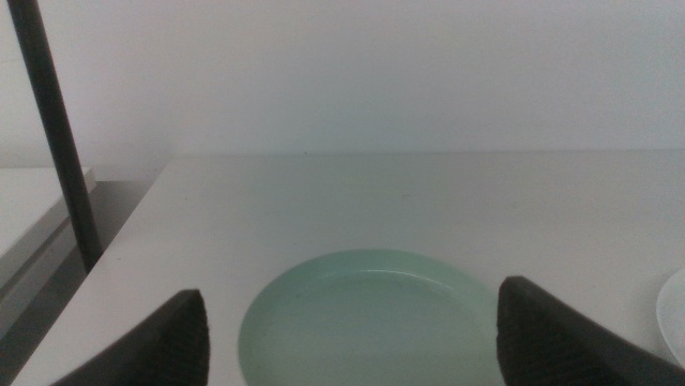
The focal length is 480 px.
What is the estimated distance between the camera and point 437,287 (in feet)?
1.27

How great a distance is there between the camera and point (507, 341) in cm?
11.2

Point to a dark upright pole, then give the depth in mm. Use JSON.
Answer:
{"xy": [54, 140], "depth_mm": 391}

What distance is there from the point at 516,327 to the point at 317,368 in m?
0.24

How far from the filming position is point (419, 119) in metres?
0.63

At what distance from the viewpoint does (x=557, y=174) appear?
593mm

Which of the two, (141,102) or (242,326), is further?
(141,102)

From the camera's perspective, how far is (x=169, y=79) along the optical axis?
607 mm

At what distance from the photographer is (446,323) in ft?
1.17

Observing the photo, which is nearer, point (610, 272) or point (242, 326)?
point (242, 326)

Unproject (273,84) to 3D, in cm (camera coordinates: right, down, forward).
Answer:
(-9.4, -14.0, 61.0)

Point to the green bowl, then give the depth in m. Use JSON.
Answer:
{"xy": [369, 315], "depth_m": 0.364}

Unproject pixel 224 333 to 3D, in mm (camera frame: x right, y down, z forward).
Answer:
(-89, 100, 350)

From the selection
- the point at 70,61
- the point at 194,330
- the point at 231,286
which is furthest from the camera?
the point at 70,61

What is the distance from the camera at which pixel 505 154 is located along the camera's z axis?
0.65m

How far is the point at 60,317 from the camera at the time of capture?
36.6 cm

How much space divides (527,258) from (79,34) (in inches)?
22.04

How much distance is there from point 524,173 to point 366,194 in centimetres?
20.2

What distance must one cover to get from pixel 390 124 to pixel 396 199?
13.6cm
